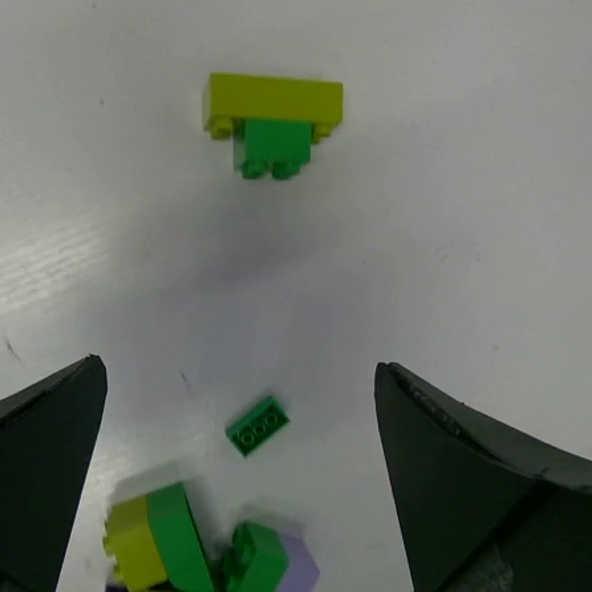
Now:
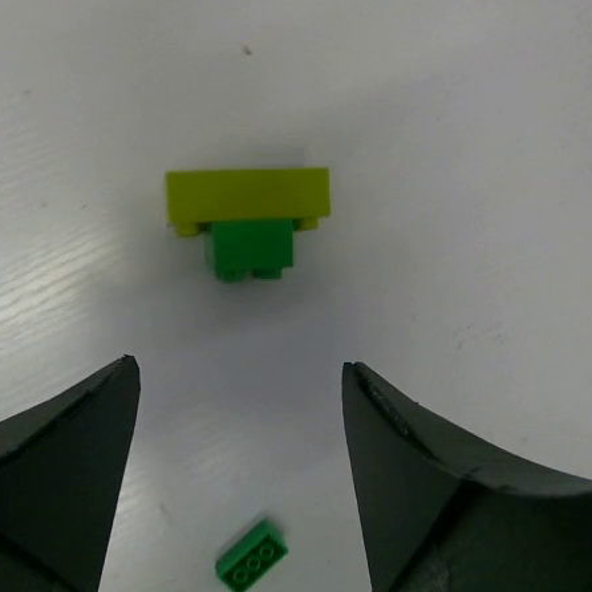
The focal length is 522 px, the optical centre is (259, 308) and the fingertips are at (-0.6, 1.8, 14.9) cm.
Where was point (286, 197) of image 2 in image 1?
[307, 104]
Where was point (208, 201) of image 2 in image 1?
[244, 100]
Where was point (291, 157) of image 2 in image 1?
[311, 70]
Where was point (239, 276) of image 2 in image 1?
[262, 171]
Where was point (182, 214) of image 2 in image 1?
[221, 108]
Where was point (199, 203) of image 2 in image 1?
[236, 101]
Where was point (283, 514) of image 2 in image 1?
[286, 393]
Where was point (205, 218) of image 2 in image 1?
[240, 113]
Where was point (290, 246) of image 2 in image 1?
[307, 144]
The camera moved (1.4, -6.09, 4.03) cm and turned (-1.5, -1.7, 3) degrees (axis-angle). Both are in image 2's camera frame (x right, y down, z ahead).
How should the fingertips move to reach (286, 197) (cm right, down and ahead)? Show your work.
In image 1: (307, 104)
Lens distortion: small
Corrected for the turn = (307, 104) rotated by (1.5, 1.7, -3) degrees = (312, 85)
Parallax in y = 85 - 197 = -112 px
Pixels from centre = 85 - 308 = -223 px
Depth = (focal length · move down - pixels from centre · move ahead) / parallax = (522 · (-6.09) - (-223) · 4.03) / (-112) = (-3178.98 - (-898.69)) / (-112) = -2280.29 / (-112) = 20.4 cm
Right of the camera = (x - centre x) · depth / focal length = (286 - 259) · 20.4 / 522 = 1.1 cm
Down from the camera = (y - centre y) · depth / focal length = (197 - 308) · 20.4 / 522 = -4.3 cm
Offset = (right, down, depth) - fingertips = (1.1, -4.3, 20.4) - (-0.6, 1.8, 14.9) = (1.7, -6.1, 5.5) cm
Would the fingertips close on that exact spot? no
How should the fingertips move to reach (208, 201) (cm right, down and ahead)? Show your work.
In image 1: (244, 100)
Lens distortion: small
Corrected for the turn = (244, 100) rotated by (1.5, 1.7, -3) degrees = (248, 85)
Parallax in y = 85 - 201 = -116 px
Pixels from centre = 85 - 308 = -223 px
Depth = (focal length · move down - pixels from centre · move ahead) / parallax = (522 · (-6.09) - (-223) · 4.03) / (-116) = (-3178.98 - (-898.69)) / (-116) = -2280.29 / (-116) = 19.7 cm
Right of the camera = (x - centre x) · depth / focal length = (208 - 259) · 19.7 / 522 = -1.9 cm
Down from the camera = (y - centre y) · depth / focal length = (201 - 308) · 19.7 / 522 = -4.0 cm
Offset = (right, down, depth) - fingertips = (-1.9, -4.0, 19.7) - (-0.6, 1.8, 14.9) = (-1.3, -5.8, 4.8) cm
Would the fingertips close on that exact spot? no
